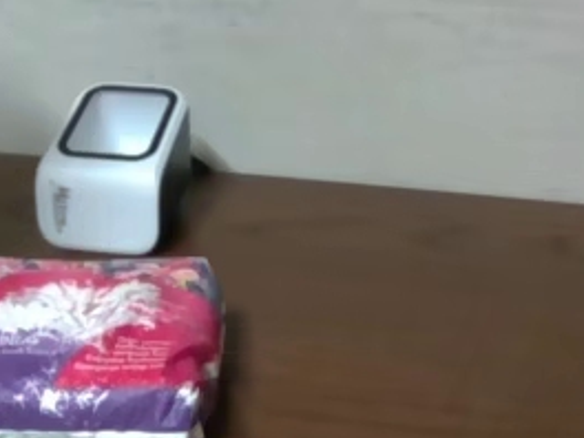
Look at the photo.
Find the distance between the spot at (372, 335) and the camera.
Approximately 42.4 cm.

Which lies at a shorter distance from the camera: the spot at (549, 242) or the spot at (124, 328)?
The spot at (124, 328) sits closer.

Has the spot at (180, 306) got more than 60 cm of space between it and the camera? True or false?
false

